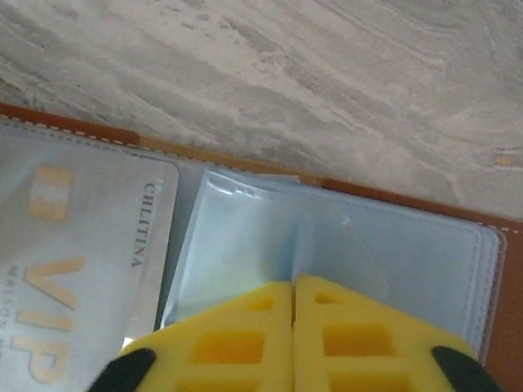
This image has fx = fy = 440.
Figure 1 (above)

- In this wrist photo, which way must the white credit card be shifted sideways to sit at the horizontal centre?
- right
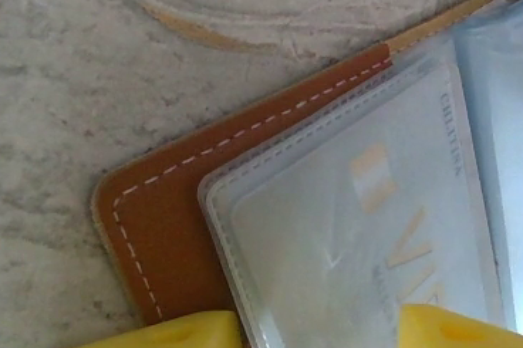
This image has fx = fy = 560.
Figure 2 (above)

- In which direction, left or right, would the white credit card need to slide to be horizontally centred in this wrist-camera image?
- left
